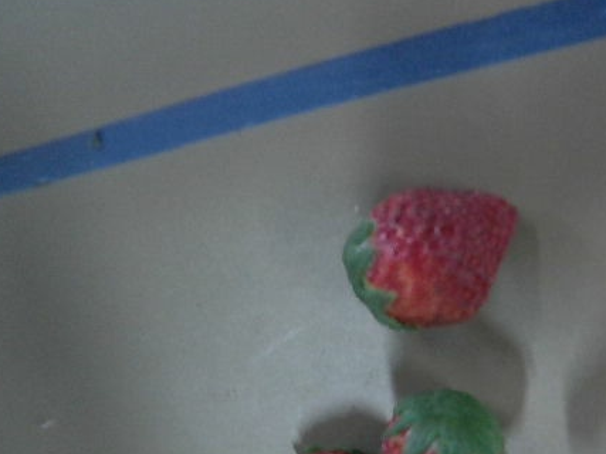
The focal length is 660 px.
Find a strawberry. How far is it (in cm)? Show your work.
Position in the image: (422, 260)
Edge pixels: (344, 258), (501, 258)
Size in pixels = 501 - 344 = 157 px
Actual size: about 3.5 cm
Distance = focal length * actual size / size in pixels = 660 * 3.5 / 157 = 14.7 cm
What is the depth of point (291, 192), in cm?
16.3
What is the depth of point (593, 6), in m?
0.138
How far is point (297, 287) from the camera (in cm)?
17.1
